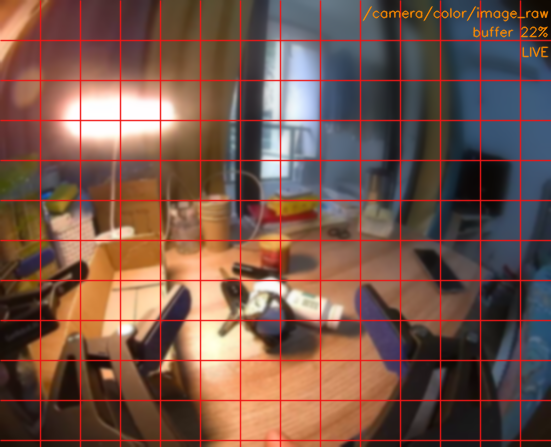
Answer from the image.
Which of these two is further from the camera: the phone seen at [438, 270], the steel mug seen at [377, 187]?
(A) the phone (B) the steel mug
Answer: B
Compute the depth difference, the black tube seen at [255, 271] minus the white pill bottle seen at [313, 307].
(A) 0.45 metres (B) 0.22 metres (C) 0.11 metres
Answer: C
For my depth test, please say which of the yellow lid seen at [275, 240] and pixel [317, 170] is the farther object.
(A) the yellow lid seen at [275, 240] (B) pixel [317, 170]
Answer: B
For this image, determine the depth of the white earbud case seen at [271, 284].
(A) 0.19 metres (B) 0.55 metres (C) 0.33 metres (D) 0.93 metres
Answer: C
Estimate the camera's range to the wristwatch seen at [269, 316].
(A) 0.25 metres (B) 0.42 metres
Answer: A
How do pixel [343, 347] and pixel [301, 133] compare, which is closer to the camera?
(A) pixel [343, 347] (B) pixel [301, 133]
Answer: A
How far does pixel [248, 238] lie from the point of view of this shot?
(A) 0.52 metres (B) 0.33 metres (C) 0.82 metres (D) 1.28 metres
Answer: A
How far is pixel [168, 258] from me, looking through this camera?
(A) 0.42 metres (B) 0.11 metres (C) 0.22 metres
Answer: A
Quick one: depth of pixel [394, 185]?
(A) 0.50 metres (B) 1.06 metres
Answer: B
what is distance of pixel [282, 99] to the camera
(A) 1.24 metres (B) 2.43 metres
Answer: B
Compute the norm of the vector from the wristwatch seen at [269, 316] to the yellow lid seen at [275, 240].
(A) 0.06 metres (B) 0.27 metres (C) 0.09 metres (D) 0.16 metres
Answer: D
